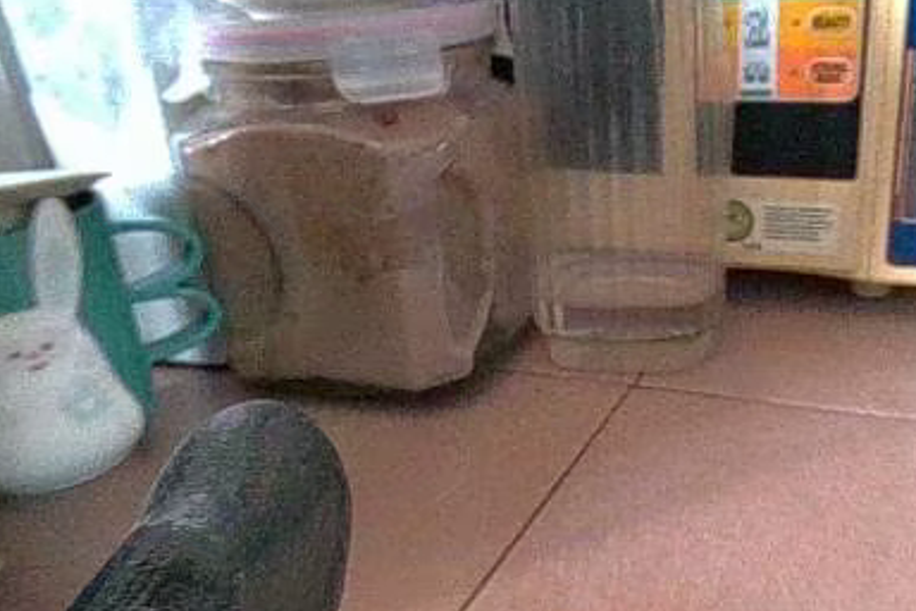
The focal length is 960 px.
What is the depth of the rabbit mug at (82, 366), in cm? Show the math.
Real size: about 9.7 cm
Edge pixels: (57, 490), (111, 224)
Size in pixels = sqrt((111 - 57)^2 + (490 - 224)^2) = 271 px
Depth = focal length * real size / size in pixels = 960 * 9.7 / 271 = 34.4 cm
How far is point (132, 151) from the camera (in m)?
0.391
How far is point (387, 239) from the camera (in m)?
0.352
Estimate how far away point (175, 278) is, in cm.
36.9
